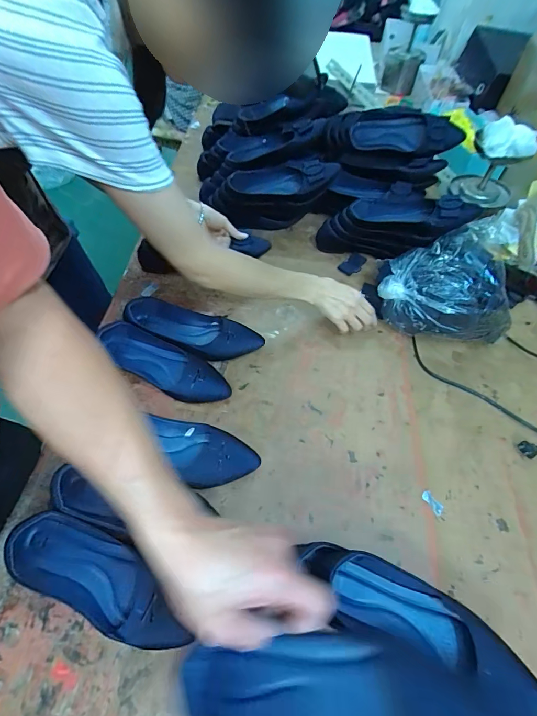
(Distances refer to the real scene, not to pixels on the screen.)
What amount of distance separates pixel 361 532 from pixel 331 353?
317 mm

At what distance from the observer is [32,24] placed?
13.05 inches

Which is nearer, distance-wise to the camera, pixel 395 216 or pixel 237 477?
pixel 237 477

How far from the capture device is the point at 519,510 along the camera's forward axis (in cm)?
56.1

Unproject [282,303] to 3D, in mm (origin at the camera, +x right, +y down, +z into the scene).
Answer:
(29, -117, 758)

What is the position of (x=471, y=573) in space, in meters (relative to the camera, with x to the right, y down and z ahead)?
(0.289, 0.307, 0.510)

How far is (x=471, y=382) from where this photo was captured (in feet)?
2.27

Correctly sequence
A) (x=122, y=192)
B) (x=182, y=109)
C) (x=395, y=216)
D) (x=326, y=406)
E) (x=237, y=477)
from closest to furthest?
(x=122, y=192) < (x=237, y=477) < (x=326, y=406) < (x=395, y=216) < (x=182, y=109)

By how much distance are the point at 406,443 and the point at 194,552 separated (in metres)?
0.44

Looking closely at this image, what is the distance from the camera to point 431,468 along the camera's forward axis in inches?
23.02

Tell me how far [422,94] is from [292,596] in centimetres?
171.5

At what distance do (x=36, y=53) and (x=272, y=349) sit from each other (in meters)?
0.50

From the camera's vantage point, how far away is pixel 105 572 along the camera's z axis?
465mm

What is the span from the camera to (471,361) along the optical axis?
72.3 centimetres

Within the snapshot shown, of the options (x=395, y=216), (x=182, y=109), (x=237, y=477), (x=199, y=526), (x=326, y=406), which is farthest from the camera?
(x=182, y=109)

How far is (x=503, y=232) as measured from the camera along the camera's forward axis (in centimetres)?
90.6

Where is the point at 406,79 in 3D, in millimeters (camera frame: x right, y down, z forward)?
(567, -1142, 1456)

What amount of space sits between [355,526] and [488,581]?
0.646 ft

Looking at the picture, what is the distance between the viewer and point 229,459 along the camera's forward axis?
0.54m

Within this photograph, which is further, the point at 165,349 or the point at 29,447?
the point at 165,349

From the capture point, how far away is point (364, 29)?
6.857ft

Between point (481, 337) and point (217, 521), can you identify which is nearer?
point (217, 521)

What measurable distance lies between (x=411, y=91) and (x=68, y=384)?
1.78m
